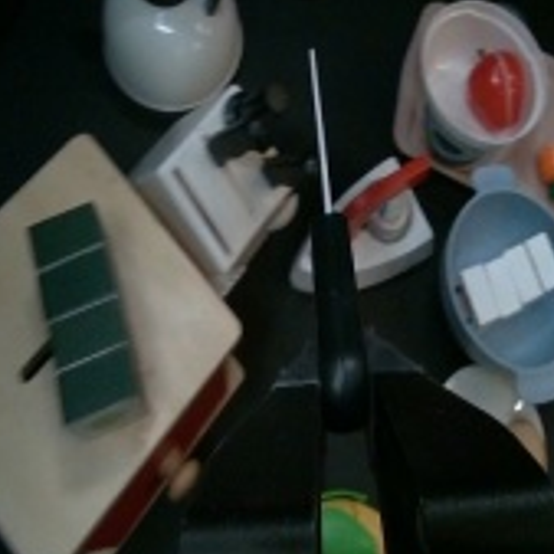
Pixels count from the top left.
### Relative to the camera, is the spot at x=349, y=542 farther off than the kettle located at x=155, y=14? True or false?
False

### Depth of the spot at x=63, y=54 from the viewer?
47.0 centimetres

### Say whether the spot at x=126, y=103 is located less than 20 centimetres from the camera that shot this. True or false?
False

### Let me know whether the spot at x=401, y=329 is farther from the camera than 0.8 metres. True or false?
False

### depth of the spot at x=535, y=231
41.6 centimetres

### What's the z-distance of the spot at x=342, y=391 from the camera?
11.0 centimetres

